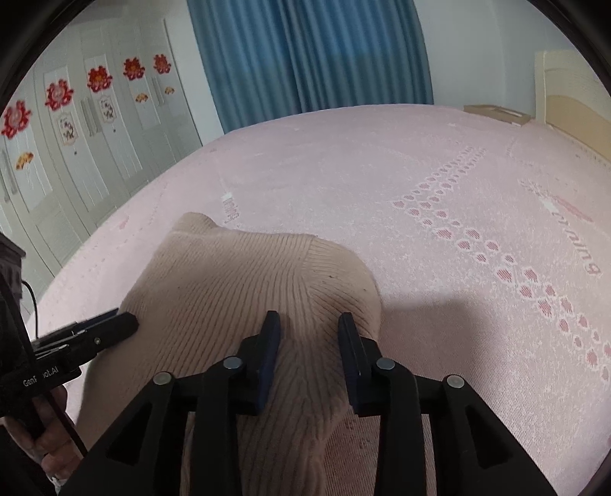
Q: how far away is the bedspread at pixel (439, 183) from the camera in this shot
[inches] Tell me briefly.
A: Roughly 11.4 inches from the viewpoint.
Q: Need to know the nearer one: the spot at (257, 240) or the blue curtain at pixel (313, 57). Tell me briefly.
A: Should be the spot at (257, 240).
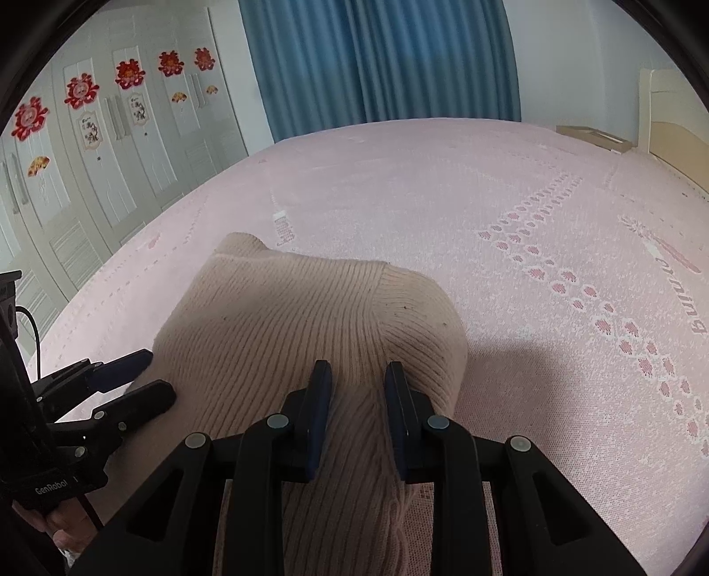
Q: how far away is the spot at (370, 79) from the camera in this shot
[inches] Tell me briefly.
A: Roughly 54.3 inches from the viewpoint.
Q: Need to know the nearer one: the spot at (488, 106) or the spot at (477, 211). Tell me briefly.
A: Should be the spot at (477, 211).
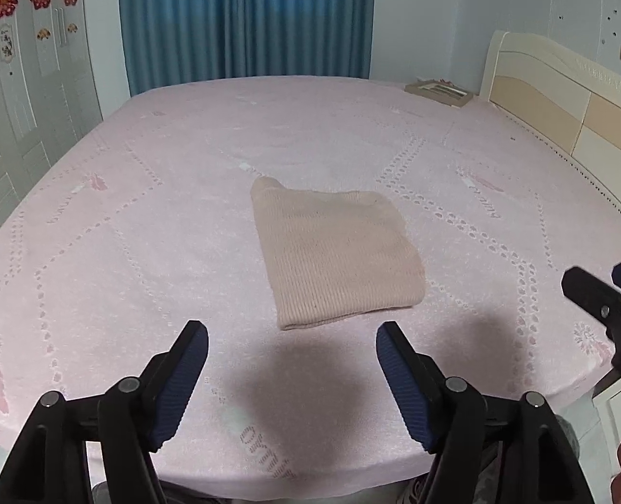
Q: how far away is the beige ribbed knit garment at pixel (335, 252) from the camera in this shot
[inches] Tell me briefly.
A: Roughly 16.8 inches from the viewpoint.
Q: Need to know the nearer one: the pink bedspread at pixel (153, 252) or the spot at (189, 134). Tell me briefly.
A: Should be the pink bedspread at pixel (153, 252).
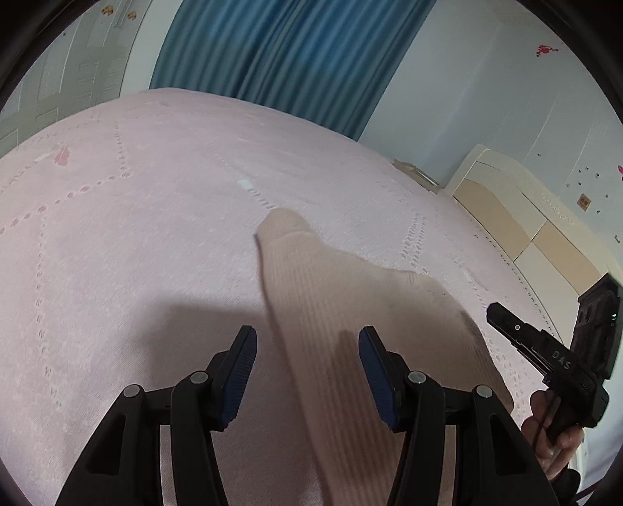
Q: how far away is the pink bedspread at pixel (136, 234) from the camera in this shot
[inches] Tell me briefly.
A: Roughly 9.0 inches from the viewpoint.
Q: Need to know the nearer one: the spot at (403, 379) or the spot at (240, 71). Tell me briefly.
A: Should be the spot at (403, 379).
